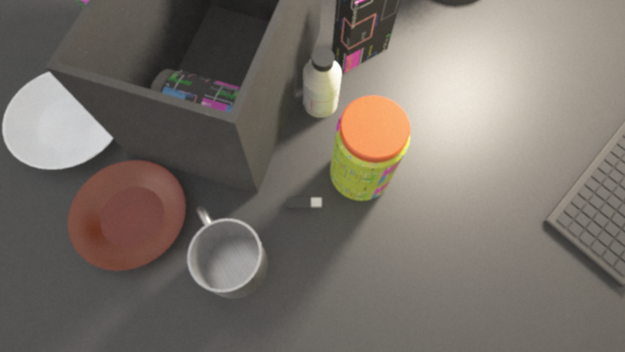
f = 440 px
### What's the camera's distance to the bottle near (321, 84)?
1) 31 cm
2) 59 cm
2) 59 cm

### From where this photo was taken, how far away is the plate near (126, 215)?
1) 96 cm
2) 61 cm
2) 61 cm

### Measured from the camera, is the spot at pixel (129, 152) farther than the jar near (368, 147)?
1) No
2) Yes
2) Yes

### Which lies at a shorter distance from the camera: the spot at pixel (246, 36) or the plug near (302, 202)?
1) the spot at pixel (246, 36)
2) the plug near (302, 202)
2) the plug near (302, 202)

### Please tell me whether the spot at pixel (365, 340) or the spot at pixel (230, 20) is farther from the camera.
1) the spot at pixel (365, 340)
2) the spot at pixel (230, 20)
2) the spot at pixel (230, 20)

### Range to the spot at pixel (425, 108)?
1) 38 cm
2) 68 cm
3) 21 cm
2) 68 cm

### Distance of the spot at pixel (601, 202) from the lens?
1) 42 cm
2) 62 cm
2) 62 cm

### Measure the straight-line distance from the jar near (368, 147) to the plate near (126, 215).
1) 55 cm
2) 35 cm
2) 35 cm

